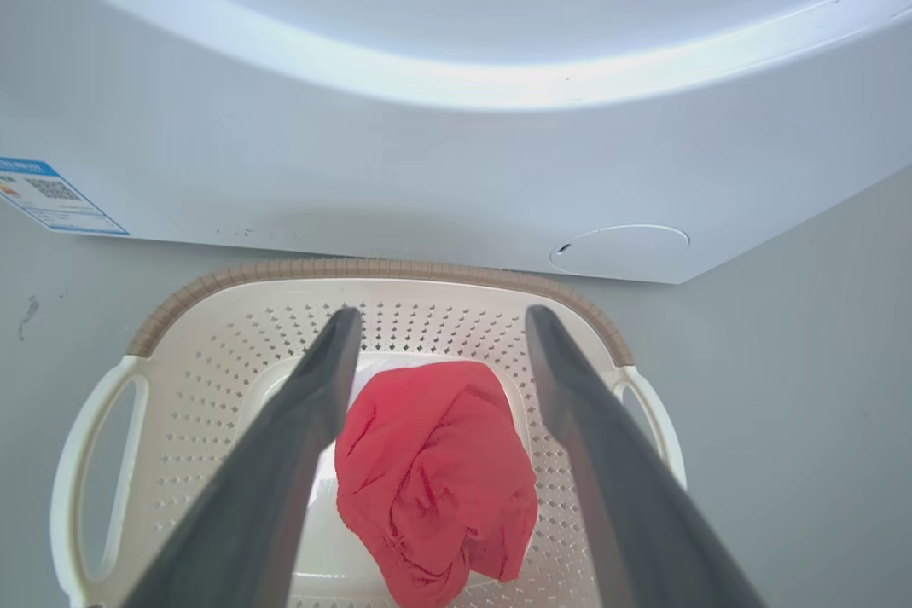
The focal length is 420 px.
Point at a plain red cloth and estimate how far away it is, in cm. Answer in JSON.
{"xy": [437, 497], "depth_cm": 28.1}
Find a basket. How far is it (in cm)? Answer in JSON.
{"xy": [220, 342], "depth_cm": 28.9}
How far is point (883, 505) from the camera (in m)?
0.426
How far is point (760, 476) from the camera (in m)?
0.418
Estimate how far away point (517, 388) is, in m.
0.372
